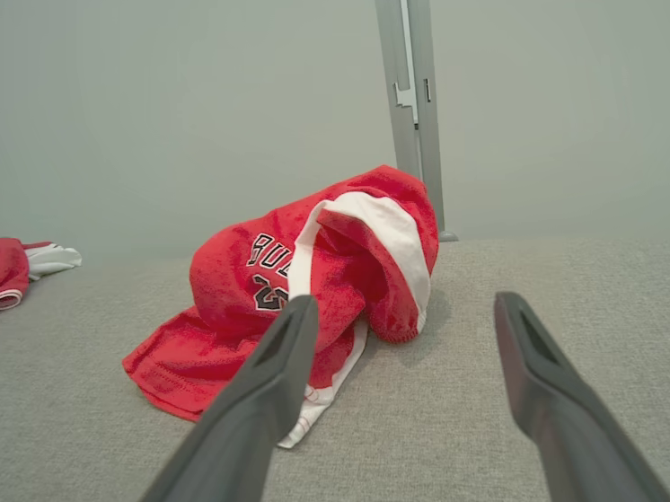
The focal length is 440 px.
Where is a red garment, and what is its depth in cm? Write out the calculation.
Position in the image: (339, 248)
Edges: (170, 412), (424, 188)
Apparent size = √((424 - 170)² + (412 - 188)²) = 339 px
Real size ≈ 22.7 cm
Depth = focal length · real size / apparent size = 440 · 22.7 / 339 = 29.5 cm
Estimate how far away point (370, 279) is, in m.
0.293
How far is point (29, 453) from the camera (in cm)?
27.4
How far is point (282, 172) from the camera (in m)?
0.778
